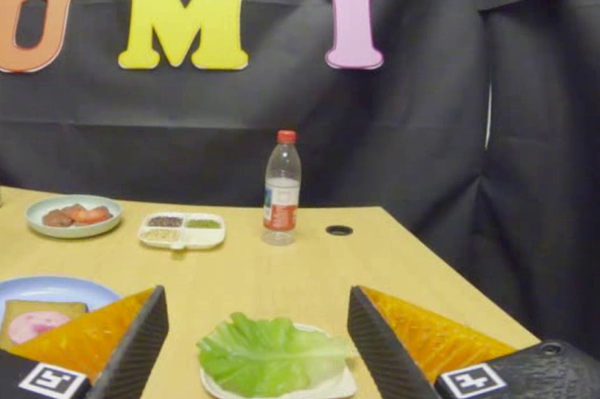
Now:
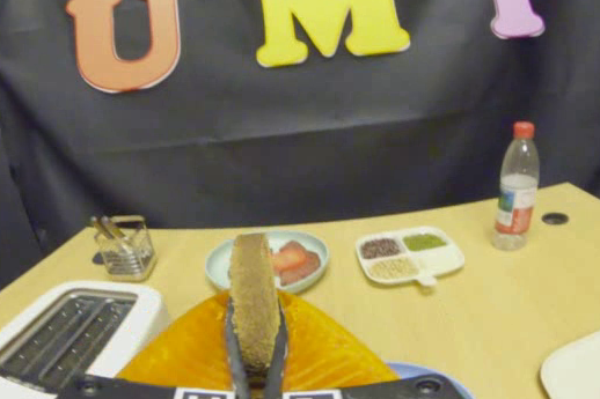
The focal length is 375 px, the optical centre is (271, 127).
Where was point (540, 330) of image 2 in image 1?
[247, 305]
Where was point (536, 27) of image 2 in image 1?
[374, 61]
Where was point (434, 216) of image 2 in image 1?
[233, 211]
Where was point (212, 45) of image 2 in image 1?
[87, 45]
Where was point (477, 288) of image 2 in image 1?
[218, 263]
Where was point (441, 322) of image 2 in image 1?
[167, 277]
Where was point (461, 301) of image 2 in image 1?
[198, 269]
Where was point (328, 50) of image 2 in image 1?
[176, 61]
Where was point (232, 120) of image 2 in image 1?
[87, 109]
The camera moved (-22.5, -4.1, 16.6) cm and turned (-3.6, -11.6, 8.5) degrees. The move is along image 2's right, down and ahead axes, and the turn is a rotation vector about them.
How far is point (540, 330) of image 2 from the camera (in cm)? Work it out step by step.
In image 1: (247, 305)
Lens distortion: too large to triangulate
Estimated depth ≈ 28.5 cm
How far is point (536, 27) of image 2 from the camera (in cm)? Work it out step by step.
In image 1: (374, 61)
Lens distortion: too large to triangulate
Estimated depth ≈ 73.4 cm
